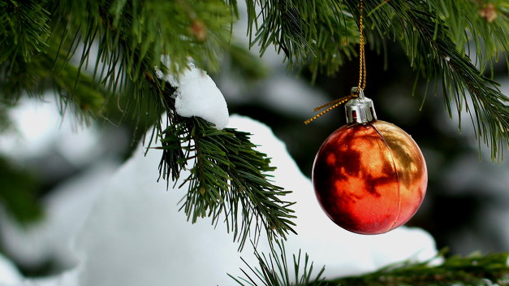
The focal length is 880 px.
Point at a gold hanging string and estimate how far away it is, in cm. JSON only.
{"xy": [360, 67], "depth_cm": 30.9}
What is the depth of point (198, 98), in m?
0.265
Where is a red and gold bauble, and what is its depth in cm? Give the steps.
Pixel: (369, 172)
Endpoints: (357, 93), (379, 232)
Size in the image = sqrt((379 - 357)**2 + (232 - 93)**2) = 141 px
True size ~ 4.9 cm
Depth = focal length * true size / size in the image = 880 * 4.9 / 141 = 30.6 cm
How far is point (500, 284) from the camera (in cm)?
34.2
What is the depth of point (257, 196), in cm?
26.7
